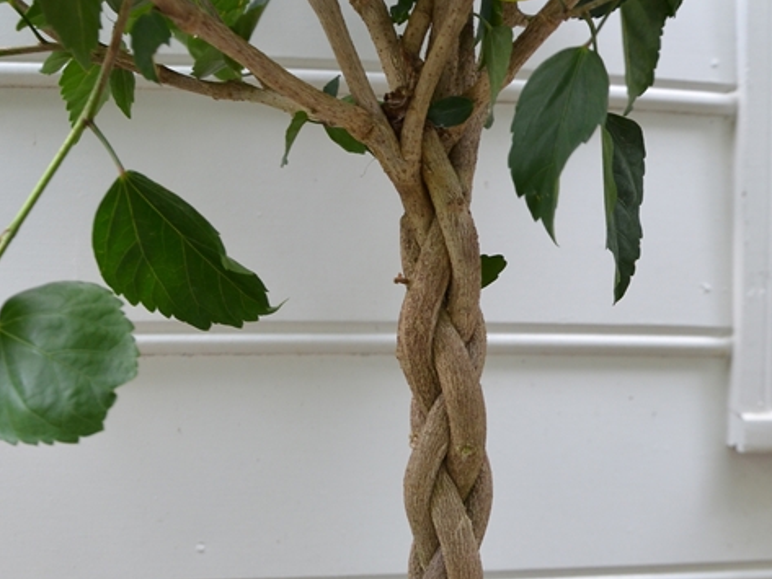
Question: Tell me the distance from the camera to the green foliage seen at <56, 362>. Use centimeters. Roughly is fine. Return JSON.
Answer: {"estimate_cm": 62}

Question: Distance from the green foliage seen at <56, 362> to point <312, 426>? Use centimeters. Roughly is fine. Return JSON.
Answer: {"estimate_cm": 60}

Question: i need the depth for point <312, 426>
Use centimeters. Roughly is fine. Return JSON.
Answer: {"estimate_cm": 121}

